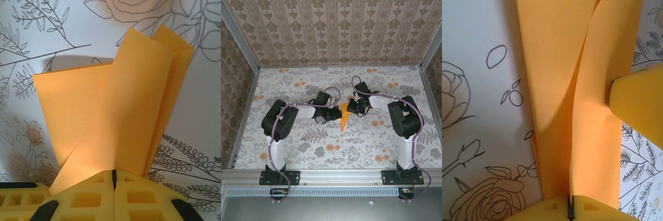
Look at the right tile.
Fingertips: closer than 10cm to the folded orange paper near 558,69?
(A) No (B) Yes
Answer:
B
